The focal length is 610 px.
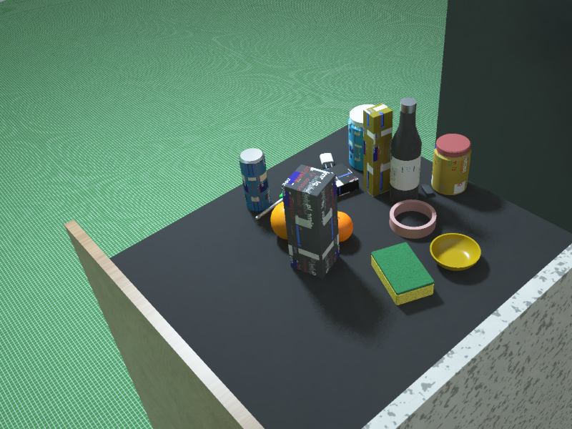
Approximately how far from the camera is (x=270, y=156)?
2.884 meters

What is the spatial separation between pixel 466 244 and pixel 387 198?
0.213 m

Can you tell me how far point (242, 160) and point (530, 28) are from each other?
0.771 metres

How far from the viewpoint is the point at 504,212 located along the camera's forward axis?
4.036ft

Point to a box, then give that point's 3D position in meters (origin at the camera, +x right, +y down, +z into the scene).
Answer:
[377, 149], at (0.184, -0.132, 1.227)

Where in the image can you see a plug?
(327, 160)

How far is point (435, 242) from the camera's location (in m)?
1.151

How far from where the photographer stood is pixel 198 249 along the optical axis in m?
1.226

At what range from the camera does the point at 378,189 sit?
4.260 ft

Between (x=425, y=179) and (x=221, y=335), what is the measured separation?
1.897ft

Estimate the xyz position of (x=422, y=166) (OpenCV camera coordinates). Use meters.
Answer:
(0.309, -0.109, 1.371)

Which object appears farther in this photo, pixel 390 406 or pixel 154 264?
pixel 154 264

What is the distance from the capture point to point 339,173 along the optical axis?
1.331 m

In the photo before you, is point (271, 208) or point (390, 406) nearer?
point (390, 406)

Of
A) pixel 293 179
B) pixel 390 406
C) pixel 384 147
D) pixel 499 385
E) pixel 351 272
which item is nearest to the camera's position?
pixel 390 406

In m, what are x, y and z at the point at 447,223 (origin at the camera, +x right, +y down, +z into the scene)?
(0.326, 0.018, 1.221)

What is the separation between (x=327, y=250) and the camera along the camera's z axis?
3.653 ft

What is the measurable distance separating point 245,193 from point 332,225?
9.98 inches

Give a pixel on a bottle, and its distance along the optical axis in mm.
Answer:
(405,155), 1192 mm

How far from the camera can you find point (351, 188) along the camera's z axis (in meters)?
1.317
